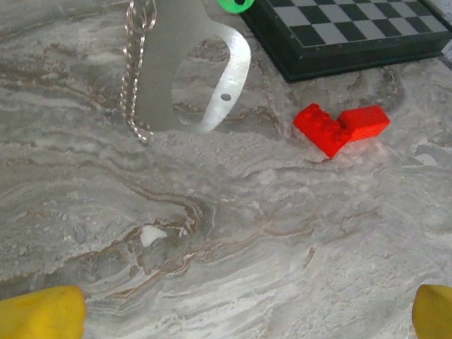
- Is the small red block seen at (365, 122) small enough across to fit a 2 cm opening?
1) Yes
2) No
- 2) No
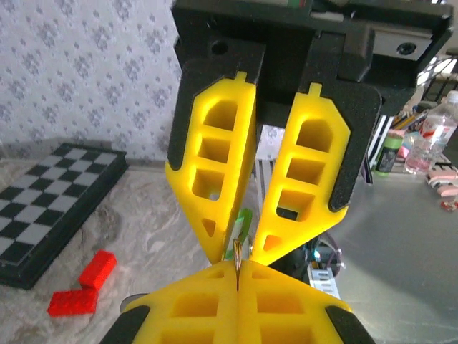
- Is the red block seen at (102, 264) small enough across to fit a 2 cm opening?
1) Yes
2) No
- 2) No
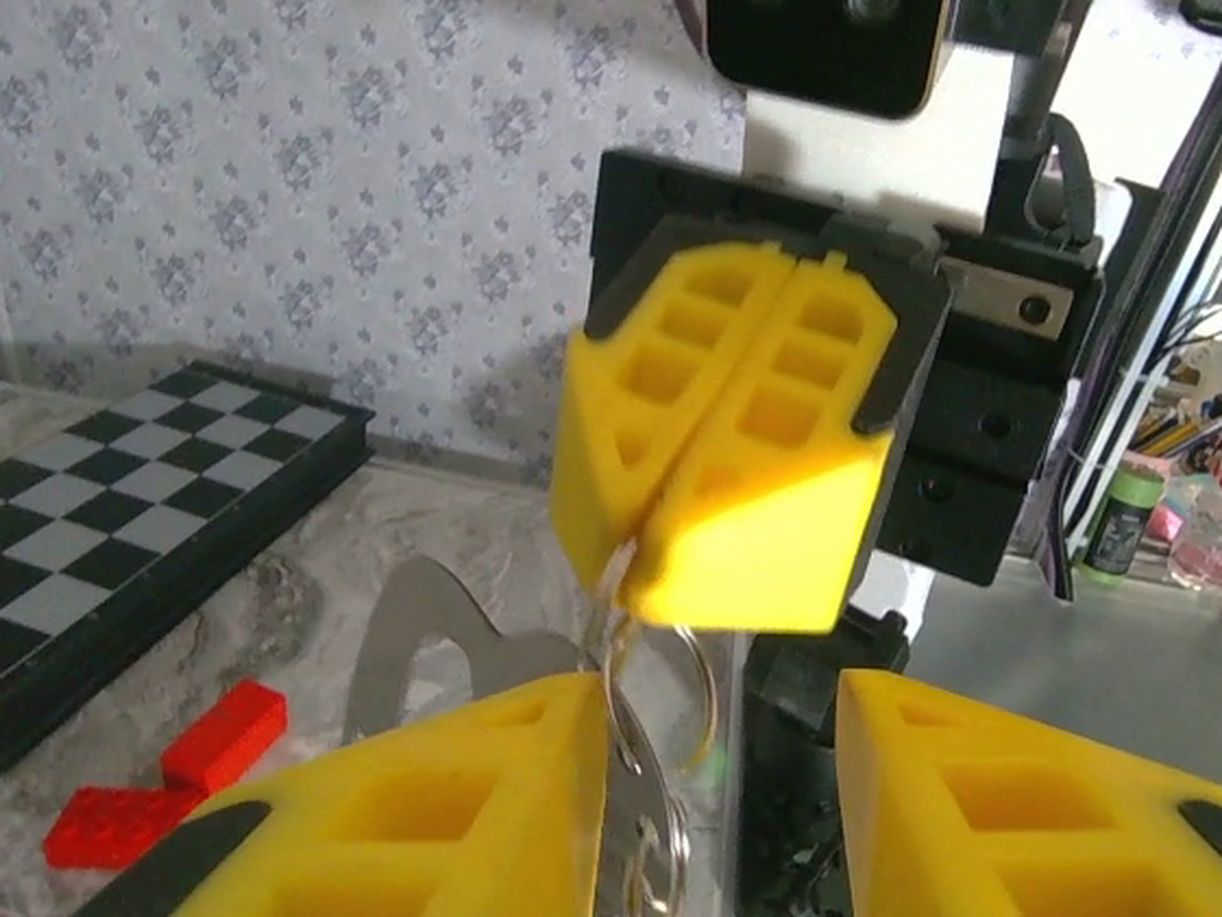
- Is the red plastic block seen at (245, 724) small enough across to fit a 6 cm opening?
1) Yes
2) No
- 1) Yes
